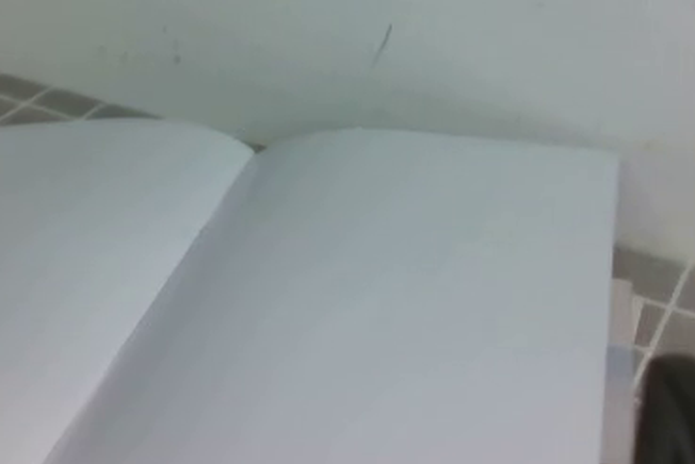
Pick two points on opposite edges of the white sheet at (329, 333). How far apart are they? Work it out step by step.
Physical size: about 20.4 cm
Endpoints: (147, 314), (604, 362)
Size in pixels = sqrt((604 - 147)^2 + (362 - 314)^2) = 460 px
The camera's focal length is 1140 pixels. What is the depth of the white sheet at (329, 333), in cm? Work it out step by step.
Distance = focal length * physical size / size in pixels = 1140 * 20.4 / 460 = 50.6 cm
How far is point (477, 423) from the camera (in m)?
0.452
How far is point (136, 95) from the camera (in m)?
0.798
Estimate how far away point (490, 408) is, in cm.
45.9
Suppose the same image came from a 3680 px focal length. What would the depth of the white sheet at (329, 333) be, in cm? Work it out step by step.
Distance = focal length * physical size / size in pixels = 3680 * 20.4 / 460 = 163.2 cm
